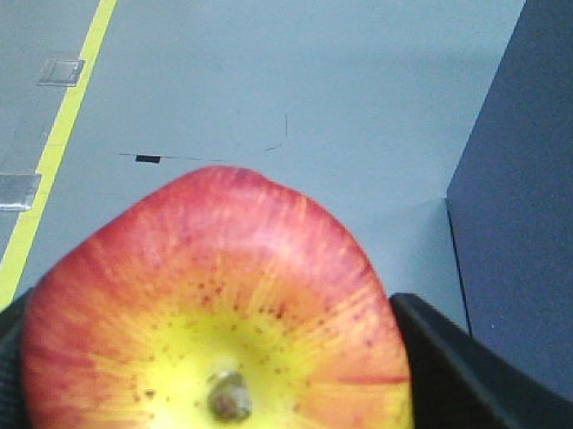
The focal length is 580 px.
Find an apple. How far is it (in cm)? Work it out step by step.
Pixel: (212, 343)
Edges: (25, 327), (397, 327)
Apparent size = 397 − 25 = 372 px
Real size ≈ 6.8 cm
Distance from the camera = focal length × real size / apparent size = 580 × 6.8 / 372 = 10.6 cm
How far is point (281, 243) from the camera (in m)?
0.104
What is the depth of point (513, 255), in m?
0.965
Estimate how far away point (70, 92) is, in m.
1.660
